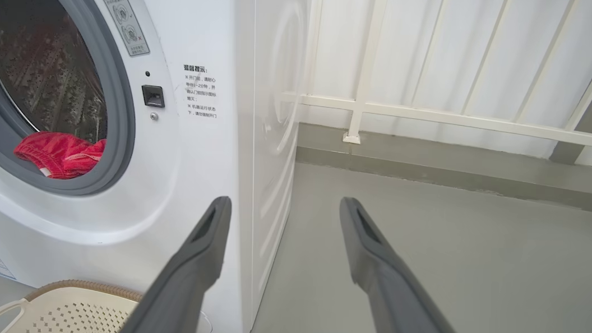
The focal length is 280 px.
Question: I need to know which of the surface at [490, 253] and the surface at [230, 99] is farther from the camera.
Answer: surface at [490, 253]

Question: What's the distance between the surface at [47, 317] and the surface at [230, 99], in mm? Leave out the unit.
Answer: 494

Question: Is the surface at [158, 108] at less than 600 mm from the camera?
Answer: Yes

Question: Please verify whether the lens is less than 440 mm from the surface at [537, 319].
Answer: No

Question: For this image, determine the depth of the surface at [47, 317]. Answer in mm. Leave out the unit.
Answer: 408

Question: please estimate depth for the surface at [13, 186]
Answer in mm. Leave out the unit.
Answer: 381

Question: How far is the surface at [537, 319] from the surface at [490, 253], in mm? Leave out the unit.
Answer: 180

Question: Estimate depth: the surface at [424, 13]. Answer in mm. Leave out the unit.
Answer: 927

